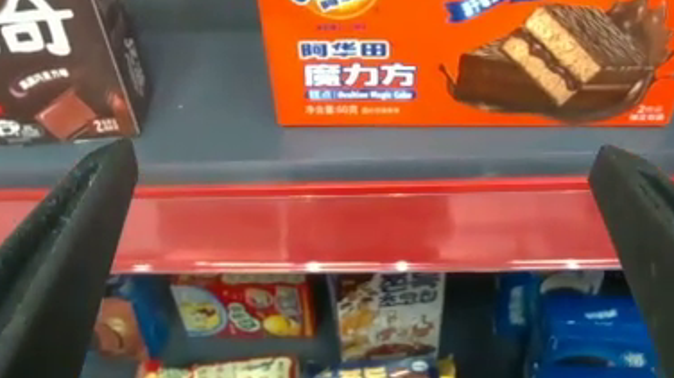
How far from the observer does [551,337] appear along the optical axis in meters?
0.499

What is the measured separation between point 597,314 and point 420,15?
0.376 metres

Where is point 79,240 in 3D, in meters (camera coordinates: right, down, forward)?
(-0.042, 0.009, 0.096)

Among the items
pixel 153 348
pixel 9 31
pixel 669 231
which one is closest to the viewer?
pixel 669 231

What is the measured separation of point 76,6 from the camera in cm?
22.5

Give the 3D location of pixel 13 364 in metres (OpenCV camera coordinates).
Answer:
(-0.041, 0.023, 0.074)

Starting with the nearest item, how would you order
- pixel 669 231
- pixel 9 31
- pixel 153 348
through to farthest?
pixel 669 231, pixel 9 31, pixel 153 348

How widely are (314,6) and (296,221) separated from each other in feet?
0.287

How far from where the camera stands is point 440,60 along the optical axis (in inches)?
9.48

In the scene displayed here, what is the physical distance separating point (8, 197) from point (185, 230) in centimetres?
7.9

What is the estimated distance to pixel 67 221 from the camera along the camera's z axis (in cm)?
9.7

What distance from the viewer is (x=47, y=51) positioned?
9.31 inches

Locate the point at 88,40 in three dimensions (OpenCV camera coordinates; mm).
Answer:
(-100, -60, 235)

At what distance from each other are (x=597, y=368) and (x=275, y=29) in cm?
39.4

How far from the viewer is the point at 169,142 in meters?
0.265

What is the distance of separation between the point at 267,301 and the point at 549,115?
362mm

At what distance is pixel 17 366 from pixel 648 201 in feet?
0.342

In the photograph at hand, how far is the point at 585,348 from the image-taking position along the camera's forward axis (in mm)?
488

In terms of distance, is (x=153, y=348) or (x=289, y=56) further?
(x=153, y=348)

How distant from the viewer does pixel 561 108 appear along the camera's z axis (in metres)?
0.254

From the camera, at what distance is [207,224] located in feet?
0.828

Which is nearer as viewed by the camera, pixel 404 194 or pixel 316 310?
pixel 404 194

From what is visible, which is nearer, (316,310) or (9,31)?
(9,31)
